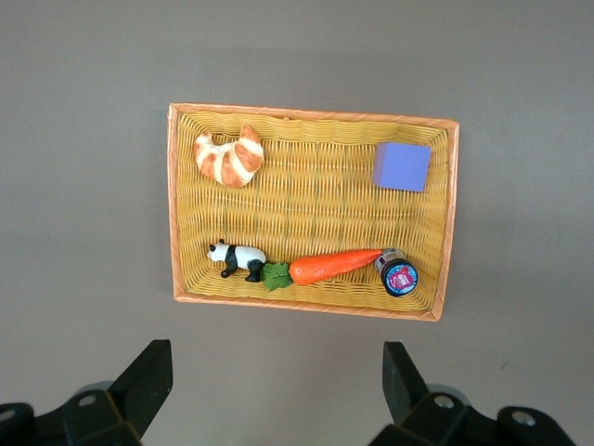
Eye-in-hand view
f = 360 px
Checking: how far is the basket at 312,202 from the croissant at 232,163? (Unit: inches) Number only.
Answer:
5.3
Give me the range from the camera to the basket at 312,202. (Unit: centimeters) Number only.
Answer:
56.1
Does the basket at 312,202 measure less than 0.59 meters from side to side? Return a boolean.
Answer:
true
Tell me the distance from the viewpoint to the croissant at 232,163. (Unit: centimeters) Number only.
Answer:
51.0
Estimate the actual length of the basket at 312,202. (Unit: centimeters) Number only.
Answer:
40.0
